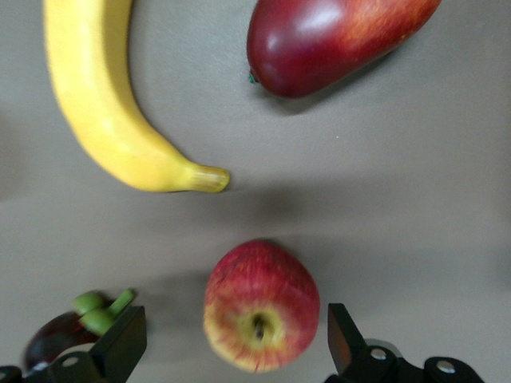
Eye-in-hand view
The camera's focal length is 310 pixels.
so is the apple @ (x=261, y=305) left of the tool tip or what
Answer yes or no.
no
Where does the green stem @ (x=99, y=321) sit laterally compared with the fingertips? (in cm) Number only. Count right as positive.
-9.7
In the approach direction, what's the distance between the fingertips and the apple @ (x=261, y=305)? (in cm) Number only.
1.5
